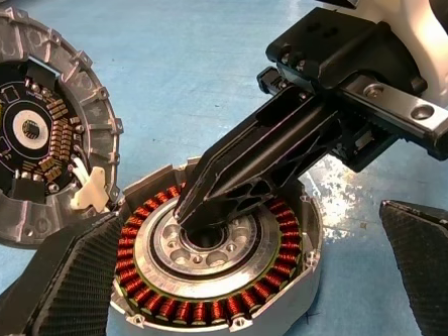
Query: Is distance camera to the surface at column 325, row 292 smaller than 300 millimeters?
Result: yes
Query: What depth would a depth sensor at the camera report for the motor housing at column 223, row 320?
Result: 136 millimeters
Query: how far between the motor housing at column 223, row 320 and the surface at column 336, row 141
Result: 79 millimeters
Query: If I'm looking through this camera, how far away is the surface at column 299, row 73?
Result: 146 millimeters
